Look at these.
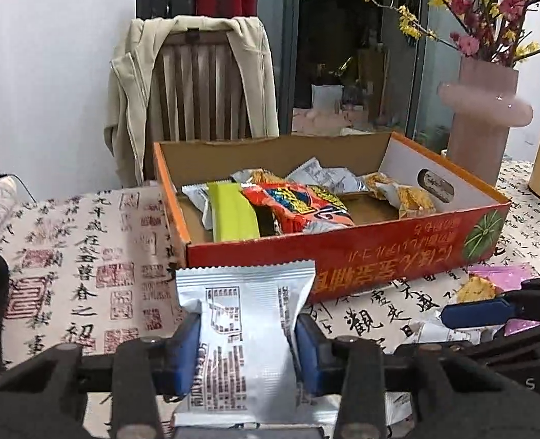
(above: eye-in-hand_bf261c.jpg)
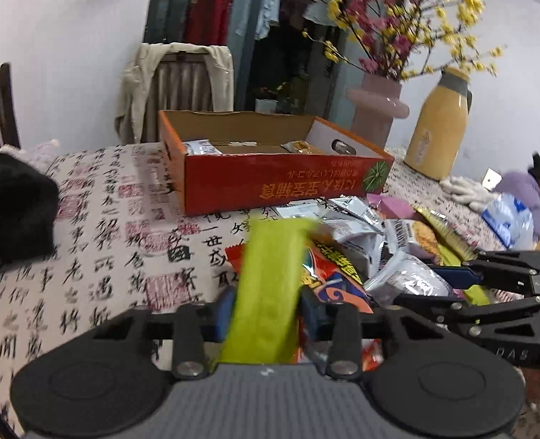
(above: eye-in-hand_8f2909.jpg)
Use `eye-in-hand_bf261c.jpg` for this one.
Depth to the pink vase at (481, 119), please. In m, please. 0.448
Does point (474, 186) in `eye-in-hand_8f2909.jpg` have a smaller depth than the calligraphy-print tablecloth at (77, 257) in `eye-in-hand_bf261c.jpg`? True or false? False.
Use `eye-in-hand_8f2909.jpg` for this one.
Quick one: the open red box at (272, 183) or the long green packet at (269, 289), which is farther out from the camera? open red box
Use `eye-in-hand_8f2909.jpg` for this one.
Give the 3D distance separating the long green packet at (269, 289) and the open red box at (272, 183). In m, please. 0.180
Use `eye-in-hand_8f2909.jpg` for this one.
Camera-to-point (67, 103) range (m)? 1.115
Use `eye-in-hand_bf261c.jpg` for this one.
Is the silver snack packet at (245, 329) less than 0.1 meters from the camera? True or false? False.
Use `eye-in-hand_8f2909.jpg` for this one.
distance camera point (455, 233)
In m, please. 0.277
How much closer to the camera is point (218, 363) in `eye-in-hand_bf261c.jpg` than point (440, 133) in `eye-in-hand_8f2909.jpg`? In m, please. 0.421
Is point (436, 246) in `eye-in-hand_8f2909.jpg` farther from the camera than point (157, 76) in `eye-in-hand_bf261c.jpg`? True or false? False.
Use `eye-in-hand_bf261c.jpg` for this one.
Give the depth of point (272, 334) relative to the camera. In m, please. 0.135
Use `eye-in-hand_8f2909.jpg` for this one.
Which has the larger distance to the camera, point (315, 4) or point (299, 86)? point (299, 86)
